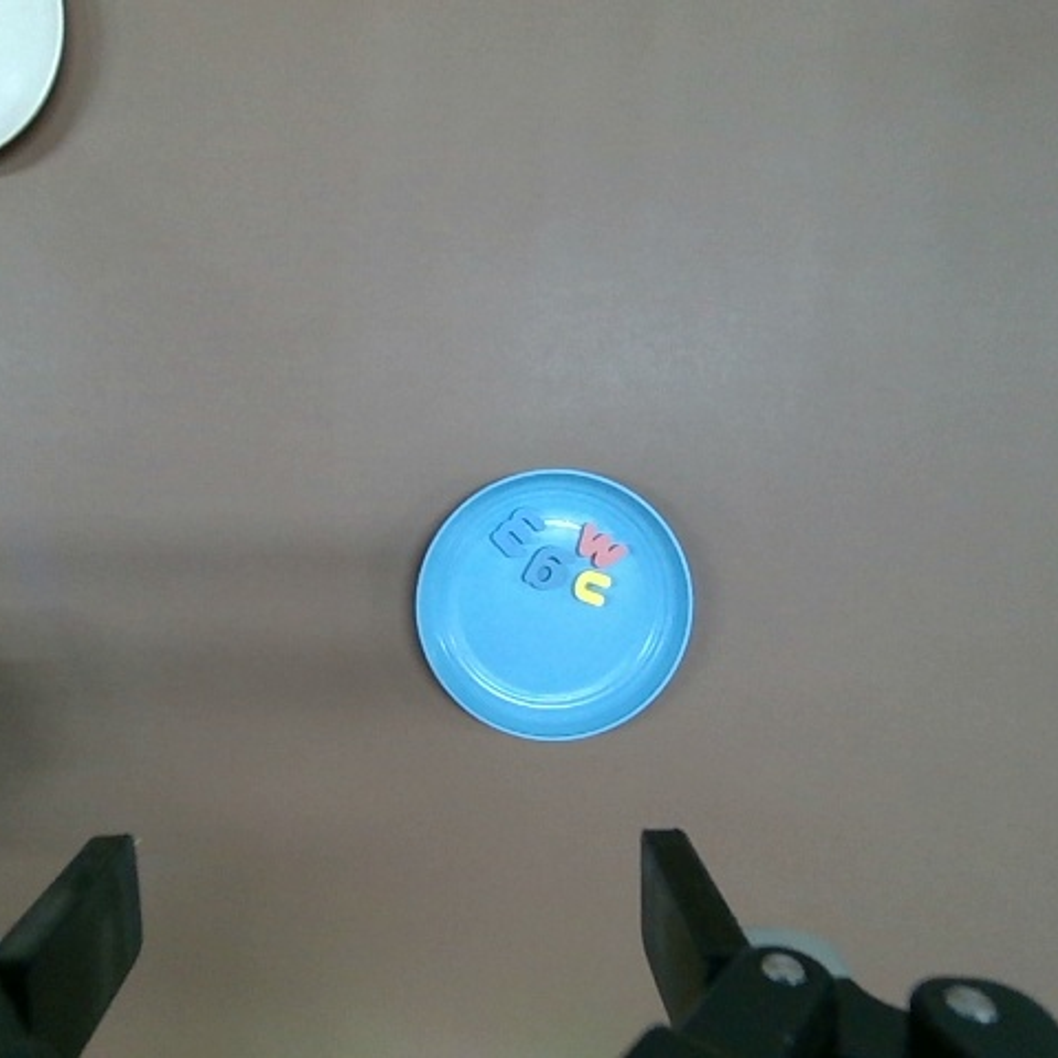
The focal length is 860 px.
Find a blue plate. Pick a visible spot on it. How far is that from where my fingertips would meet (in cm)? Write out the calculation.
Where the fingertips would meet: pixel (391, 843), depth ≈ 16.4 cm
Blue plate: pixel (554, 611), depth ≈ 63.0 cm
Ahead = object depth - fingertip depth = 63.0 - 16.4 = 46.6 cm
Right of the fingertips ≈ 8.9 cm
Down from the fingertips ≈ -0.1 cm
Total distance = √(ahead² + right² + down²) = √(46.6² + 8.9² + (-0.1)²) = 47.4 cm
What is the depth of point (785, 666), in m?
0.633
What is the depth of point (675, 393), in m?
0.613
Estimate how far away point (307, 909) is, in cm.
67.2
